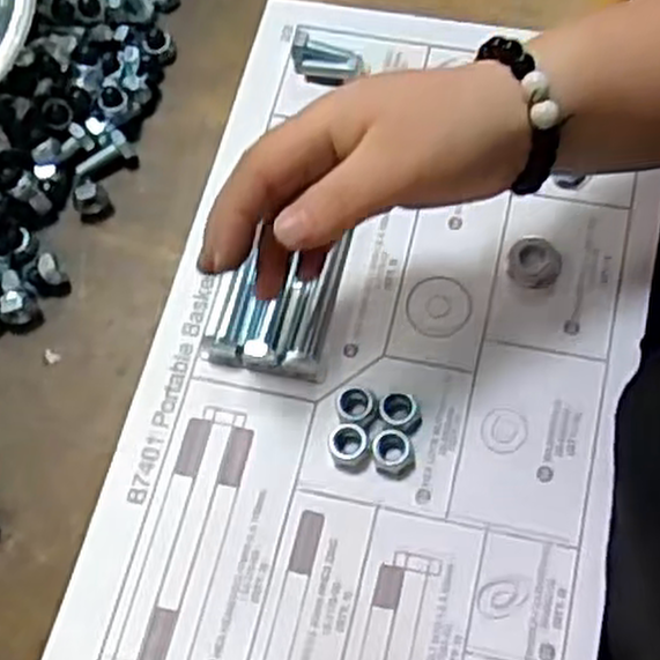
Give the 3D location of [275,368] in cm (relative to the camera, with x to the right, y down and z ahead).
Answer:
(-2.5, 1.8, 42.6)

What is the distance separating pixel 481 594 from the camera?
378mm

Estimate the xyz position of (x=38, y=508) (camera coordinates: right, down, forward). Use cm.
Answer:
(-13.6, 8.4, 43.1)

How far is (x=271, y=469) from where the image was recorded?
40.8 cm

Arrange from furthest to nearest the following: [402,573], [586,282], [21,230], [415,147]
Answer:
[21,230] > [586,282] > [402,573] > [415,147]

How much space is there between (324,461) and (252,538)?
1.80 inches

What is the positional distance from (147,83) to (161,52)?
0.90 inches

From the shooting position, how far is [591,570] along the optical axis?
0.370 meters

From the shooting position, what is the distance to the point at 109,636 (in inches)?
15.24

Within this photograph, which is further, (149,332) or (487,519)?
(149,332)

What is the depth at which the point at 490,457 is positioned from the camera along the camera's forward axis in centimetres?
40.2

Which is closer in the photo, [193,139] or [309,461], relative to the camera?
[309,461]

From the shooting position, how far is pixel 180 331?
1.440ft

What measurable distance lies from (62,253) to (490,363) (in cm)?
22.5

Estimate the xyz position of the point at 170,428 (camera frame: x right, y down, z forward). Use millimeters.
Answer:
(-73, 45, 422)

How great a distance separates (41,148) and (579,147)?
0.902 feet

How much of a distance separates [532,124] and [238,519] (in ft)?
0.682

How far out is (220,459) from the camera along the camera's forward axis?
16.25 inches

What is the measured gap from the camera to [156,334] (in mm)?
441

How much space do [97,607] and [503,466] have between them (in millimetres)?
187

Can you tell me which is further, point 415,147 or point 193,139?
point 193,139

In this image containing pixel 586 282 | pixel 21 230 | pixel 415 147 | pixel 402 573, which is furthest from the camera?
pixel 21 230

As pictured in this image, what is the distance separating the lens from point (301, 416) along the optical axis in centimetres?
41.8
